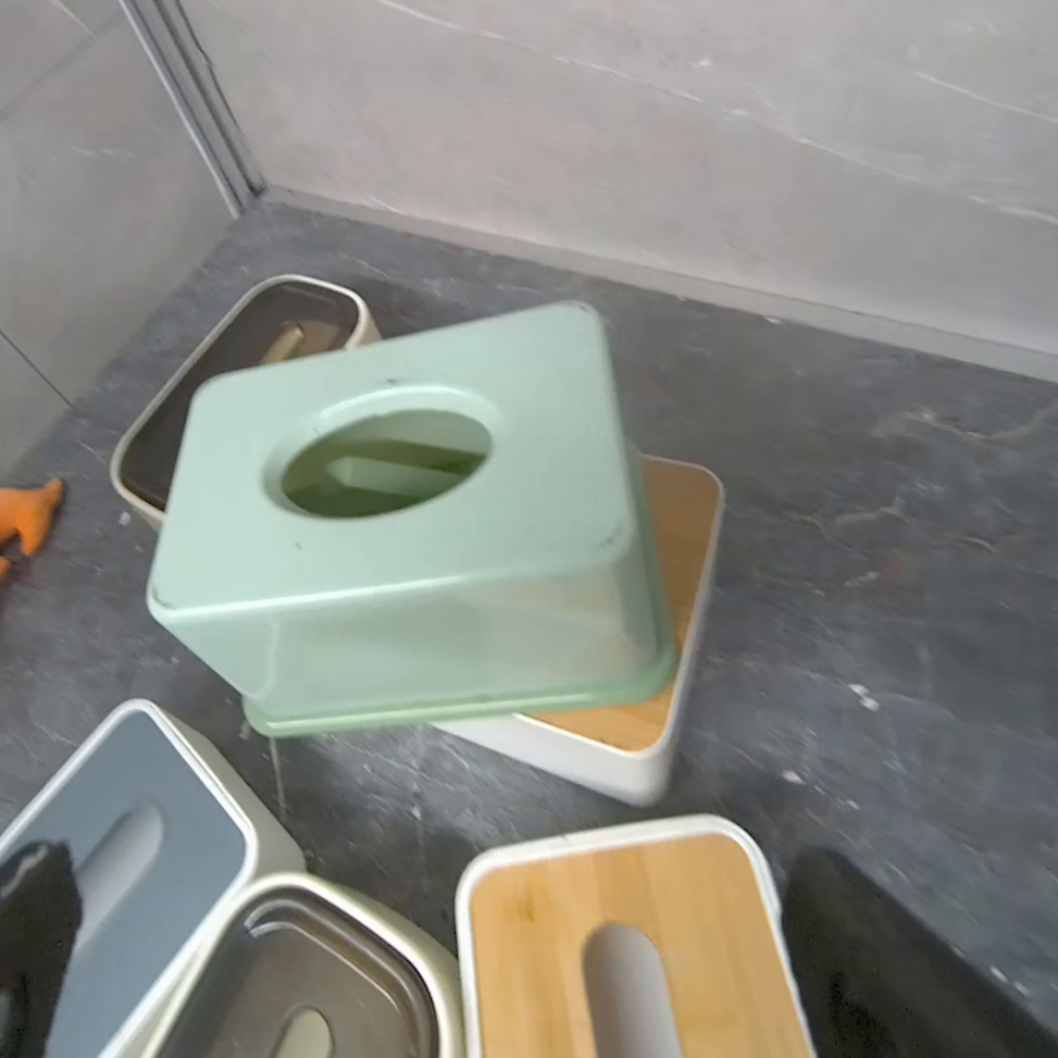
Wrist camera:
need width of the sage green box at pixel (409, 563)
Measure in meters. 0.174 meters
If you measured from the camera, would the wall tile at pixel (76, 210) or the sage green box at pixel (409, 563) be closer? the sage green box
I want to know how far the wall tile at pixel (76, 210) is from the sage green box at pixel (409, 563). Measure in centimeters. 59.4 centimeters
